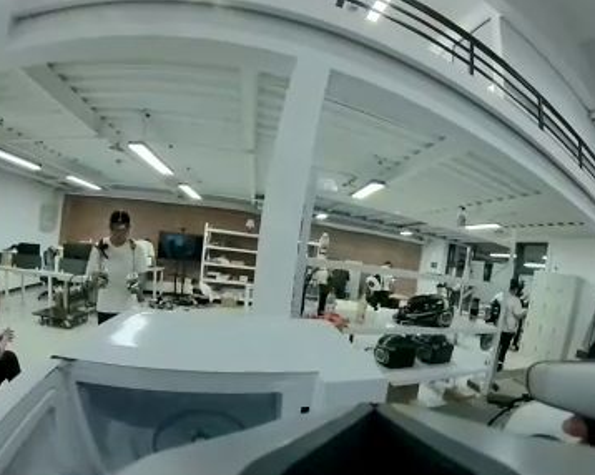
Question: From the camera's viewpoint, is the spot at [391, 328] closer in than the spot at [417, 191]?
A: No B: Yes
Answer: B

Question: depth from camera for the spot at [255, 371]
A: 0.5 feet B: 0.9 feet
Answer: B

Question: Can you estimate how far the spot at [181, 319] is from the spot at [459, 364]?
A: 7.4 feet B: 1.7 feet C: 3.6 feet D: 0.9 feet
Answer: A

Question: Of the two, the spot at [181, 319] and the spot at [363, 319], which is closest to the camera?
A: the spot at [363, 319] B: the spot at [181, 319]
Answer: B

